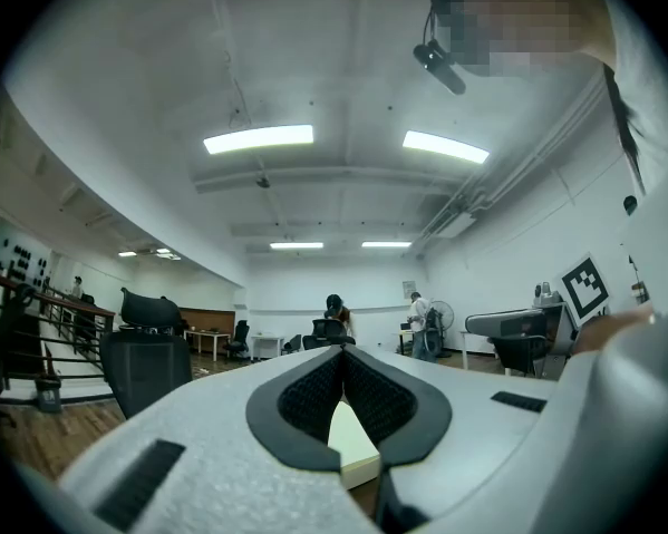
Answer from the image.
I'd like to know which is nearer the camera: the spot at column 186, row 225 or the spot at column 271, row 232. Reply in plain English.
Of the two, the spot at column 186, row 225 and the spot at column 271, row 232, the one nearest the camera is the spot at column 186, row 225.
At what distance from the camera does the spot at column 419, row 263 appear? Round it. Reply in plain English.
The distance from the camera to the spot at column 419, row 263 is 5.2 m.
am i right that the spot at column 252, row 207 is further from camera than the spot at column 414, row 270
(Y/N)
N
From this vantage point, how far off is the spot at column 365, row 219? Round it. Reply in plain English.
The spot at column 365, row 219 is at a depth of 3.9 m.
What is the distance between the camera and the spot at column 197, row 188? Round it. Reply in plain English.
In camera coordinates, the spot at column 197, row 188 has a depth of 2.5 m.
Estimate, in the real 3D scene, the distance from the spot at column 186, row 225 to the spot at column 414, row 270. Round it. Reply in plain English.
The distance separating the spot at column 186, row 225 and the spot at column 414, row 270 is roughly 5.9 m.
